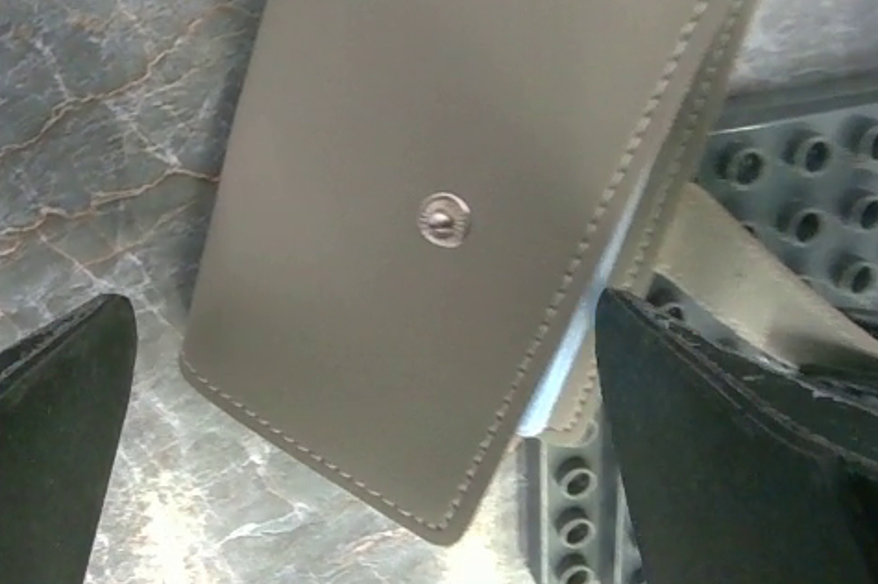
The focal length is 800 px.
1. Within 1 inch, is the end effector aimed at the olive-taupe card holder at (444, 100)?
Nope.
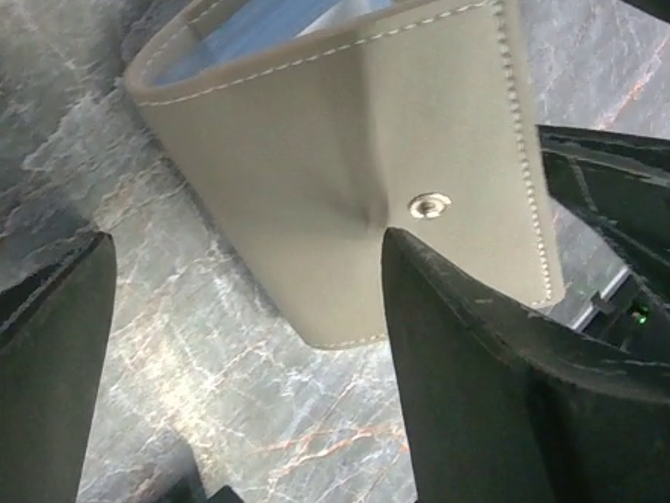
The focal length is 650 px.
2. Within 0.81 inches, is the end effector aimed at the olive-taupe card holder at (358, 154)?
Nope.
